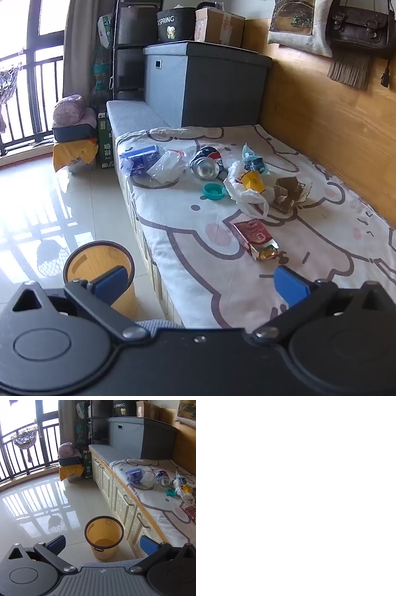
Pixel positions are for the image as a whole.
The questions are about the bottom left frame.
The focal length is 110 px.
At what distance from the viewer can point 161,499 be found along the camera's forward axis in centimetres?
44.1

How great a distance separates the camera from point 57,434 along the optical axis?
1641 mm

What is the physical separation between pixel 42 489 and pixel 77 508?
2.486 ft

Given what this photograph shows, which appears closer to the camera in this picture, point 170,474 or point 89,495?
point 170,474

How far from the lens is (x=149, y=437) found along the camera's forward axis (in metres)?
0.657

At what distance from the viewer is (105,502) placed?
49.64 inches

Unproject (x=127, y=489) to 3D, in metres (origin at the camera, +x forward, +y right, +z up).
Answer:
(0.590, 0.157, 0.045)

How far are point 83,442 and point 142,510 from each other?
5.104 ft

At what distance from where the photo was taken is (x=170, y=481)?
1.644 feet

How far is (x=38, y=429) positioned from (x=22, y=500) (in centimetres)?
122.1

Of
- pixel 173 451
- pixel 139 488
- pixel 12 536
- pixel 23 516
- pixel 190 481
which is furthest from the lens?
pixel 23 516

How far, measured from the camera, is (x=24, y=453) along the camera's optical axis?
1.608 meters

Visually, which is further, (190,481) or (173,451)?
(173,451)

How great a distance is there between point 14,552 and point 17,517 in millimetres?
1438

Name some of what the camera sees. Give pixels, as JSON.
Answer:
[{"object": "bench drawers", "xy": [125, 502]}]

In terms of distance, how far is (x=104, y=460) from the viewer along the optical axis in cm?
86.5

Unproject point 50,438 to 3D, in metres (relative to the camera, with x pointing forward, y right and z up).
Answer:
(1.648, -0.836, 1.067)

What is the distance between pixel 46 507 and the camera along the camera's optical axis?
125.3cm
